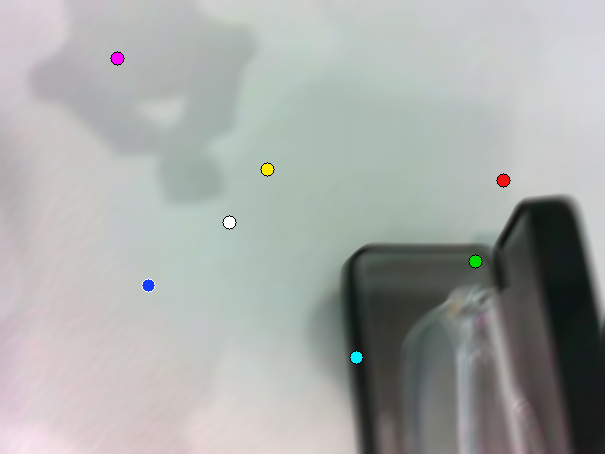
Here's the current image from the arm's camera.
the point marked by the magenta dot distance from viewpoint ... 10 inches
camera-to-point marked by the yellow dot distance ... 10 inches
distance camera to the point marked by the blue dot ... 9 inches
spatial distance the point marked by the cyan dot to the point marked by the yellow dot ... 4 inches
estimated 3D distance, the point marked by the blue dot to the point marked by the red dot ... 7 inches
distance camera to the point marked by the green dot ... 9 inches
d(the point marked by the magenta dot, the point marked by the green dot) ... 7 inches
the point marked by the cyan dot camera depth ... 9 inches
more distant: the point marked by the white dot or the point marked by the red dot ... the point marked by the red dot
